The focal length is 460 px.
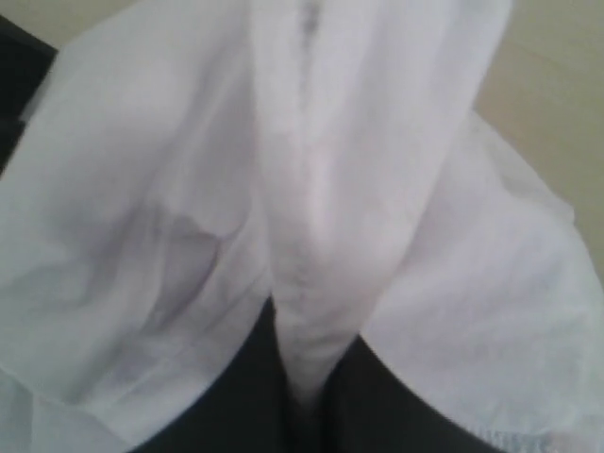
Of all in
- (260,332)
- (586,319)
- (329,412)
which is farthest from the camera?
(586,319)

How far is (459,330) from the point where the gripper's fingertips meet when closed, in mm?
84

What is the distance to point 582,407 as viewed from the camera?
0.538 ft

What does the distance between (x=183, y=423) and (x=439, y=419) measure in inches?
1.44

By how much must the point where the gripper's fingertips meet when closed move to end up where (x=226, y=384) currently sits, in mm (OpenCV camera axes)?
(-14, -4, -42)

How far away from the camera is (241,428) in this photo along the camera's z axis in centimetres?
6.4

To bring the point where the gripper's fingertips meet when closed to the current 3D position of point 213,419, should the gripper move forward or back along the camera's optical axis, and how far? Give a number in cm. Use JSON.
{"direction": "back", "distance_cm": 5.3}

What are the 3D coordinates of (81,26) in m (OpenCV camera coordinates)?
(-0.133, -0.109, 0.286)

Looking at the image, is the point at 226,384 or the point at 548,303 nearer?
the point at 226,384

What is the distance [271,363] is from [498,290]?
12.5cm

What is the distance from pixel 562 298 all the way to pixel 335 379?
0.130 metres

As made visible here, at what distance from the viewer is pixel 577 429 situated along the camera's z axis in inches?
6.39

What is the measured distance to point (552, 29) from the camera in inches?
7.54

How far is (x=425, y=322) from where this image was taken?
0.181 metres

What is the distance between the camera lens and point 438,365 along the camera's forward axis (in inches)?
6.94

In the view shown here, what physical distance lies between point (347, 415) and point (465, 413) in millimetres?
124

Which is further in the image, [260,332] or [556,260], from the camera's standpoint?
[556,260]

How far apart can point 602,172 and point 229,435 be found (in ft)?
0.570

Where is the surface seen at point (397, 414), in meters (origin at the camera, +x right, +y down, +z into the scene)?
(0.014, 0.030, 0.068)

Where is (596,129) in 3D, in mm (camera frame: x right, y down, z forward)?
(114, -29, 180)

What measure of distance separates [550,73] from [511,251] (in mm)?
74

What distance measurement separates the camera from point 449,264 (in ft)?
0.605

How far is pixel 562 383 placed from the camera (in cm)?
16.7

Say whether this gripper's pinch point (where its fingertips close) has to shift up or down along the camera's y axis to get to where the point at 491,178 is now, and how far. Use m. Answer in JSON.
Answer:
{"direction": "up", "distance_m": 0.045}

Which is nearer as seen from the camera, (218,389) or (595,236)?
(218,389)

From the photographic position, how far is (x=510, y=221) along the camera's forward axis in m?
0.182

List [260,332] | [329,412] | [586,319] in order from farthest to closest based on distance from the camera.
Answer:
1. [586,319]
2. [260,332]
3. [329,412]
